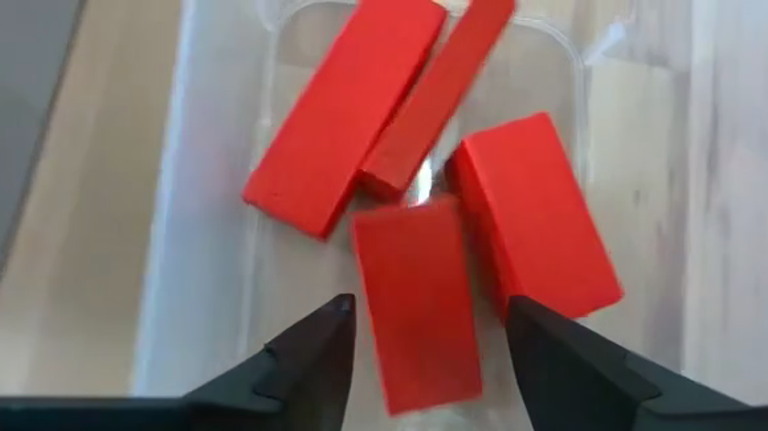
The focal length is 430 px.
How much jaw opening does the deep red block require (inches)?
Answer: 1.1
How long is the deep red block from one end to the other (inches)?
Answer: 2.2
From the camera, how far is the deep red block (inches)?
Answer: 4.7
